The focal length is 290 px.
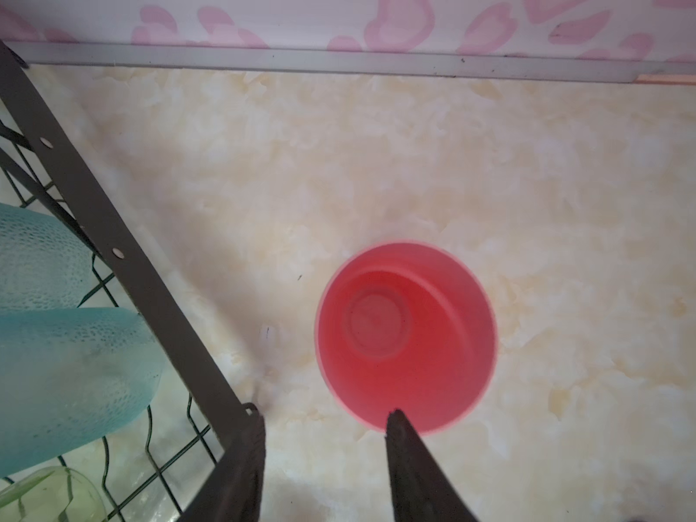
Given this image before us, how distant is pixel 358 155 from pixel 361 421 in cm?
19.3

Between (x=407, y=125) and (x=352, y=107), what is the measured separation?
50mm

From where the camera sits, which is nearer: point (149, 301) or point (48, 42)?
point (149, 301)

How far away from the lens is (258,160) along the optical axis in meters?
0.24

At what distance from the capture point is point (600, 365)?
0.23 metres

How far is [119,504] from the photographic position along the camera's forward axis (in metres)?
0.19

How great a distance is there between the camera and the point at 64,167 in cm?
18.2

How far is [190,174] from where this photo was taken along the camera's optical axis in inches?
9.51

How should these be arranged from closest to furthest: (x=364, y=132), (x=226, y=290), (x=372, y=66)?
(x=226, y=290) < (x=364, y=132) < (x=372, y=66)

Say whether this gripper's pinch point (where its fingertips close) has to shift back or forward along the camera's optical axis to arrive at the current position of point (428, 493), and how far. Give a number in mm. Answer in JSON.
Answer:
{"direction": "back", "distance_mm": 32}

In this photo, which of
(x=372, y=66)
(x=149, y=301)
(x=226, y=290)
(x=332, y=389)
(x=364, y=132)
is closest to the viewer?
(x=332, y=389)

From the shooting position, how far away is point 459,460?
221mm

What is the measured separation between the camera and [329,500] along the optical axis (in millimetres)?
214

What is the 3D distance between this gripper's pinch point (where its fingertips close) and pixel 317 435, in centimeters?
14.5

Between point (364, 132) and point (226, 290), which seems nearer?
point (226, 290)

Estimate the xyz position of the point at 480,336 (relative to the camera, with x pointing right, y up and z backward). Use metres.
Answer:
(0.060, -0.033, -0.141)

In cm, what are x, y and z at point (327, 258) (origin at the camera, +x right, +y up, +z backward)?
(-1.8, 0.2, -23.7)

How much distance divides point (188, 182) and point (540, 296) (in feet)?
0.98

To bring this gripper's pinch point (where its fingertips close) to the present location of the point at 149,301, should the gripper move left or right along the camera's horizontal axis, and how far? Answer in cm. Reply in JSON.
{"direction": "left", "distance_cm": 11.3}

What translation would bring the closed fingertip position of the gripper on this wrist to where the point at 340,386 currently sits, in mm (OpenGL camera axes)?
(6, -5, -45)

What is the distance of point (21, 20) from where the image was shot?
0.25 metres

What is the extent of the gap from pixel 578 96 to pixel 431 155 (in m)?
0.13

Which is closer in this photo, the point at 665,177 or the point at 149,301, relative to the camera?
the point at 149,301

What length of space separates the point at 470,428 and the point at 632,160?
0.24 metres

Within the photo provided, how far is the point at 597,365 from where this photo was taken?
234 mm

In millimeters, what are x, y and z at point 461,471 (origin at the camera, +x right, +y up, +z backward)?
(81, -144, -220)

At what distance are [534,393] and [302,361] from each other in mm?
175
